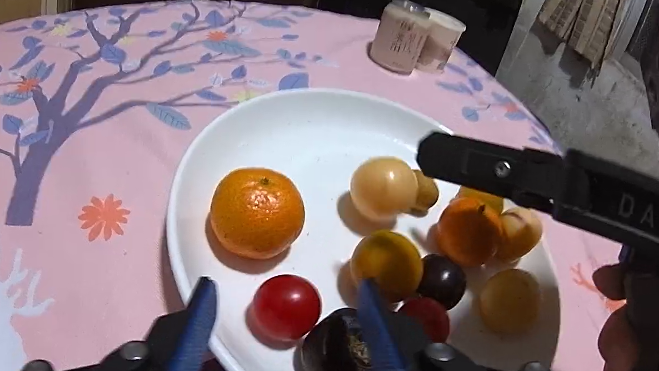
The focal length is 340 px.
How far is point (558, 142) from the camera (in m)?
1.184
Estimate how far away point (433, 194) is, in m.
0.221
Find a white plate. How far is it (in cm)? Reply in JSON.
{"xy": [291, 119], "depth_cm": 24.9}
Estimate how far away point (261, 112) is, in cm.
23.3
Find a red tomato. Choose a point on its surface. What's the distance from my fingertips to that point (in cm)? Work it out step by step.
Where the fingertips would meet: at (285, 291), depth ≈ 13.1 cm
Red tomato: at (286, 307), depth ≈ 13.7 cm
Forward = object depth − fingertip depth = 13.7 − 13.1 = 0.6 cm
Right of the fingertips ≈ 0.1 cm
Down from the fingertips ≈ 0.9 cm
Distance = √(forward² + right² + down²) = √(0.6² + 0.1² + 0.9²) = 1.1 cm
